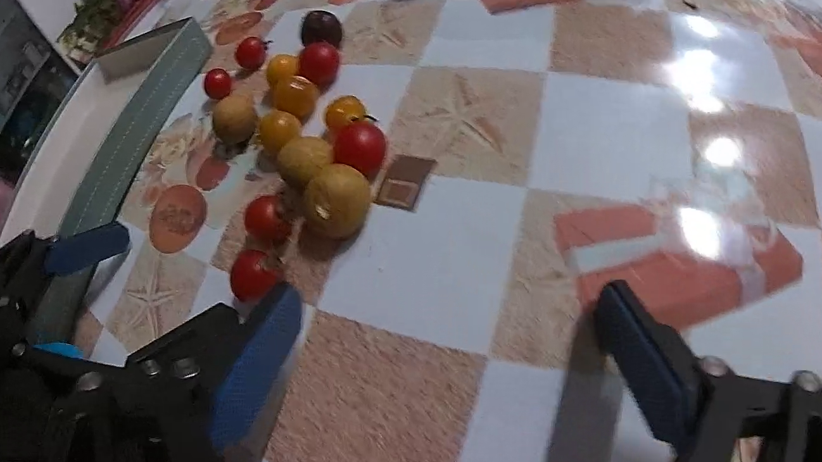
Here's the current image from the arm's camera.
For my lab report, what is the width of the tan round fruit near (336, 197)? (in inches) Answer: around 1.0 in
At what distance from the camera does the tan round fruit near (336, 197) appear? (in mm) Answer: around 132 mm
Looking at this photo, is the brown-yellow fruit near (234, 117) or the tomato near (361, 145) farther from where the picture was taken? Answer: the brown-yellow fruit
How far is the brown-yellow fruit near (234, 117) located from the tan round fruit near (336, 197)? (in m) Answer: around 0.092 m
